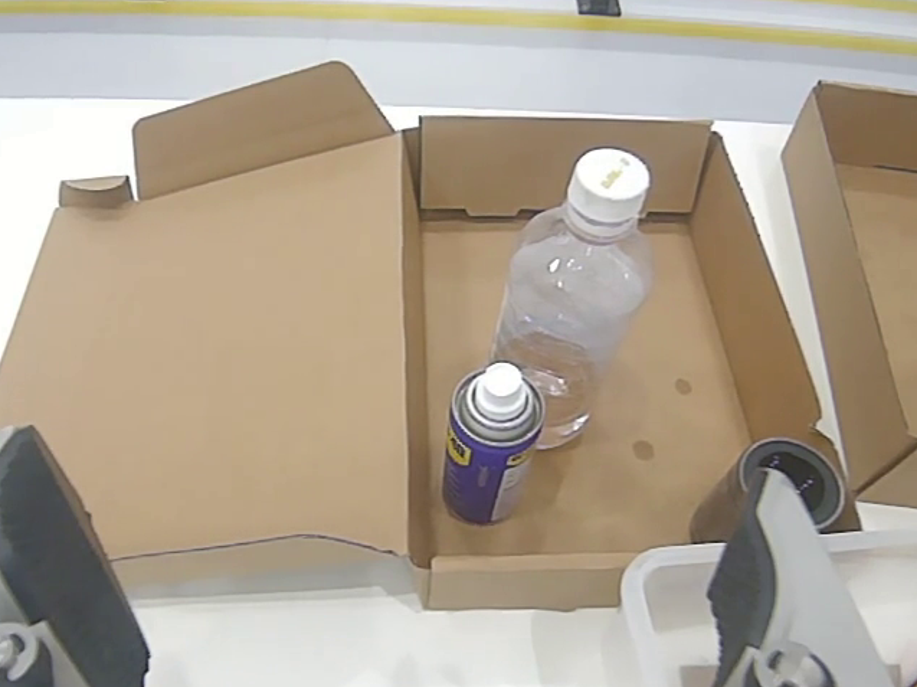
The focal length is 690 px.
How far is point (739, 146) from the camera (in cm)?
56.3
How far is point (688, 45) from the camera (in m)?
2.090
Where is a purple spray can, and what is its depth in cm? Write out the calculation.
Pixel: (484, 452)
Opposite edges: (448, 428), (530, 459)
Apparent size = √((530 − 448)² + (459 − 428)²) = 88 px
Physical size ≈ 4.2 cm
Distance = focal length × physical size / apparent size = 690 × 4.2 / 88 = 32.9 cm
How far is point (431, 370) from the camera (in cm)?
44.8
